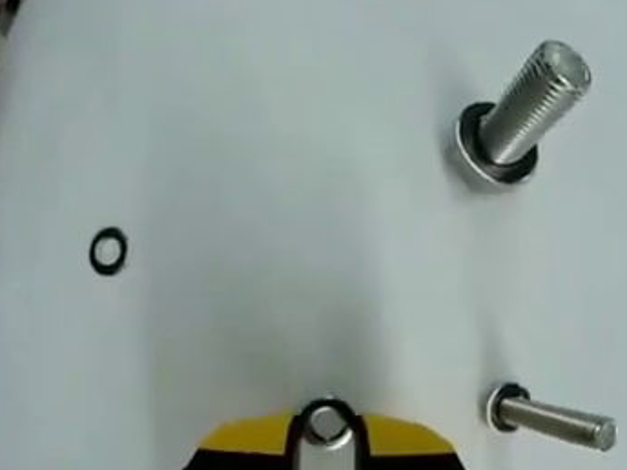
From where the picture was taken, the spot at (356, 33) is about 0.167 m away.
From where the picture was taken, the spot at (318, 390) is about 0.125 m away.
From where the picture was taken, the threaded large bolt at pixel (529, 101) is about 0.098 m away.
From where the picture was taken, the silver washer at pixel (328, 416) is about 0.121 m away.
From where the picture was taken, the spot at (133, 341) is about 0.129 m away.
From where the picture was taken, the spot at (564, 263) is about 0.136 m away.
